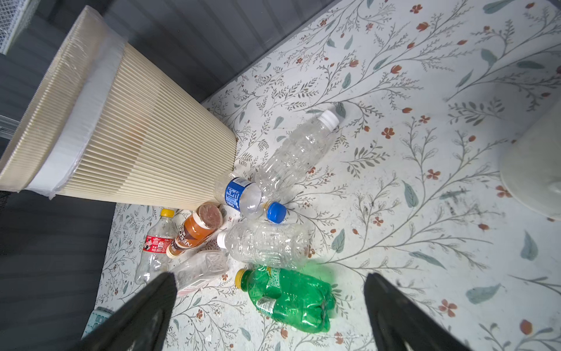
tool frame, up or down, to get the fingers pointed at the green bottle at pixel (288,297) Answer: down
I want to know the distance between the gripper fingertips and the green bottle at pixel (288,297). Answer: about 200 millimetres
